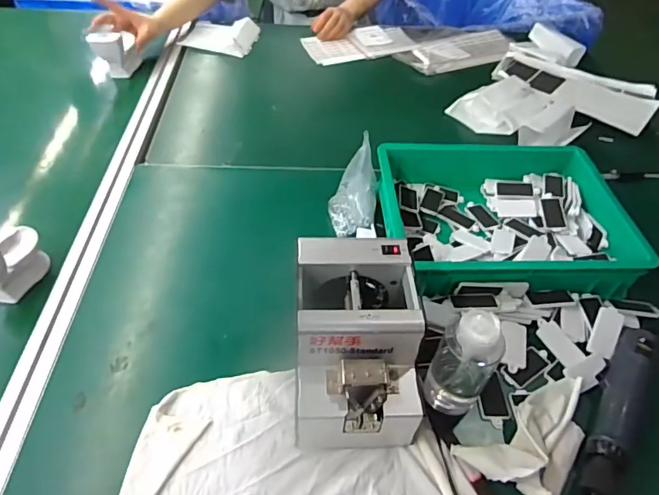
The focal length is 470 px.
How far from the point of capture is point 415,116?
0.999 meters

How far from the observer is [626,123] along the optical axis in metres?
0.906

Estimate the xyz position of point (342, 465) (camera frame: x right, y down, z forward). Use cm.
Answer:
(1.4, 22.9, 49.5)

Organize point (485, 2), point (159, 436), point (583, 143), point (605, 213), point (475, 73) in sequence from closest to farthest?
point (159, 436)
point (605, 213)
point (583, 143)
point (475, 73)
point (485, 2)

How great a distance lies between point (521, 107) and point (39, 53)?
5.384 feet

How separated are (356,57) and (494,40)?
0.361m

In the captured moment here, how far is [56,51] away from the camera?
1688mm

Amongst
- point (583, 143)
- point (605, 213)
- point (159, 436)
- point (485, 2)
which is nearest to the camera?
point (159, 436)

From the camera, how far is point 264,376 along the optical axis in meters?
0.563

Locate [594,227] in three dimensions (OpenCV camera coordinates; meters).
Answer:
(0.392, -0.030, 0.699)

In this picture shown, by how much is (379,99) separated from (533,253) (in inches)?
20.49

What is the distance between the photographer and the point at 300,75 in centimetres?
103.8

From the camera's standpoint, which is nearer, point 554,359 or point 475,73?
point 554,359

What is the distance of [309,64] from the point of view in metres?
1.067

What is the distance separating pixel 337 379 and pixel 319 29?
92.2cm

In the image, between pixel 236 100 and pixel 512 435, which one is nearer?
pixel 512 435

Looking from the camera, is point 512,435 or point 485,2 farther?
point 485,2

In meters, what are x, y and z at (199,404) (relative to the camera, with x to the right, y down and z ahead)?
(-0.147, 0.178, 0.533)

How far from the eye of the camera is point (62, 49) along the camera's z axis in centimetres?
169.6

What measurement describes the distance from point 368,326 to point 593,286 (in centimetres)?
35.9

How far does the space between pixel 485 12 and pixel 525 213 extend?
1258 mm

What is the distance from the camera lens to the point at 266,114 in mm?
945

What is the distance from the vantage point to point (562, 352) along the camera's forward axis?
58.9cm
